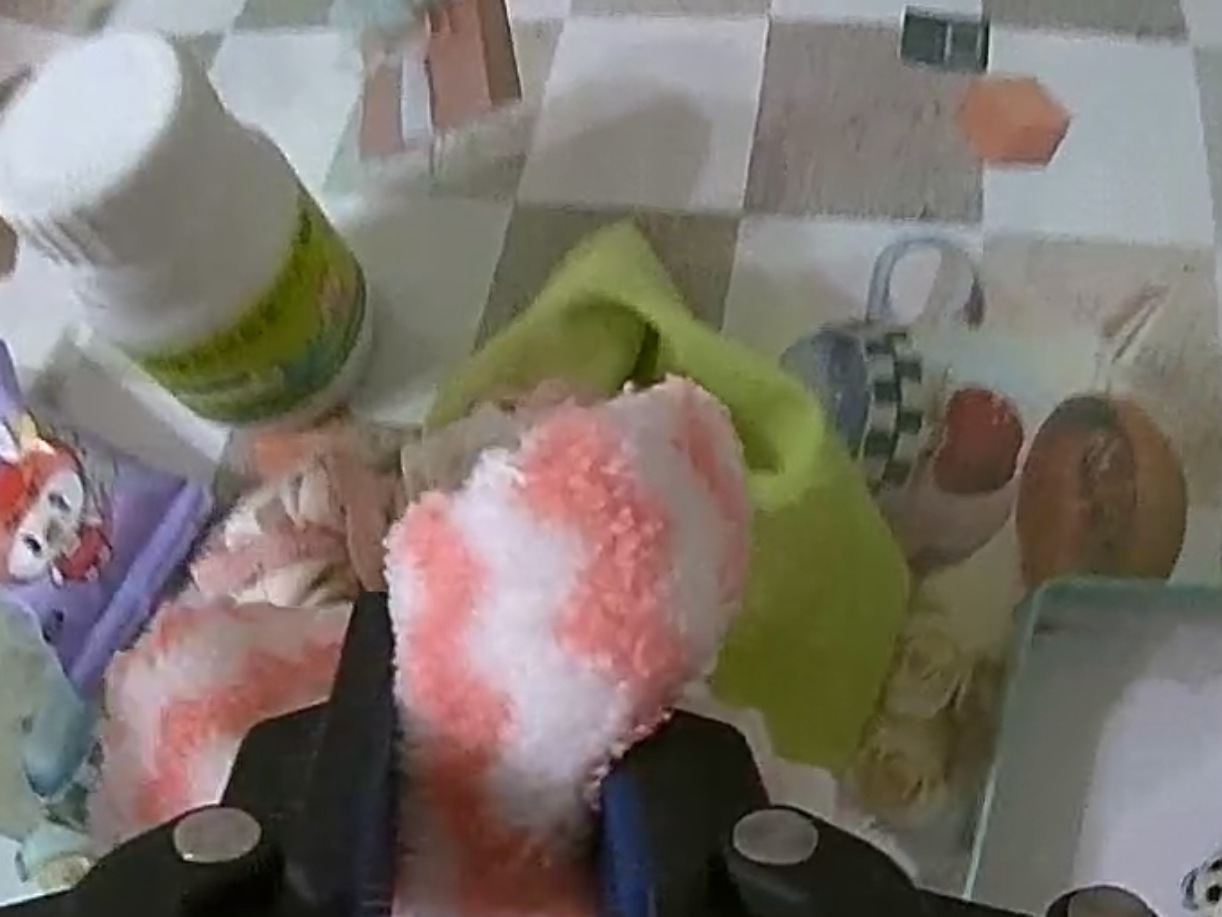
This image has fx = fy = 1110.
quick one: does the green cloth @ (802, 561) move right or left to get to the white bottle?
left
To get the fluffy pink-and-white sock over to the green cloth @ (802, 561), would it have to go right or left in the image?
right
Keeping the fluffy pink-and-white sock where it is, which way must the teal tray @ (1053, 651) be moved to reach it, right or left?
left
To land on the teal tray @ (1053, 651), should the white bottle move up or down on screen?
down
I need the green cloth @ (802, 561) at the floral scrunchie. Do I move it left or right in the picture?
left
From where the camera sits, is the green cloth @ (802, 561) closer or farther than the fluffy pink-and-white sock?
farther
